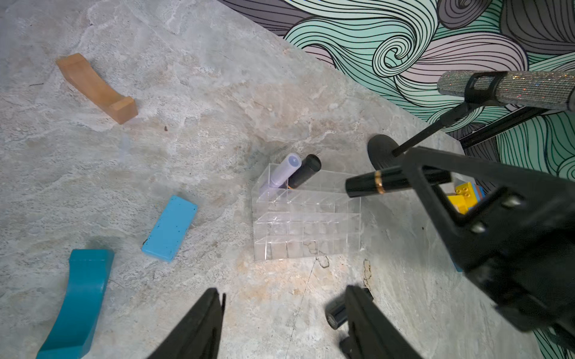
Would pushing the light blue block at (162, 243) to the left, as seen from the camera, move it toward the microphone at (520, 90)?
1) yes
2) no
2)
Suppose the microphone leans over sideways onto the light blue block at (162, 243). Which side of the microphone should be propped, right or left, camera's view?
1) right
2) left
2)
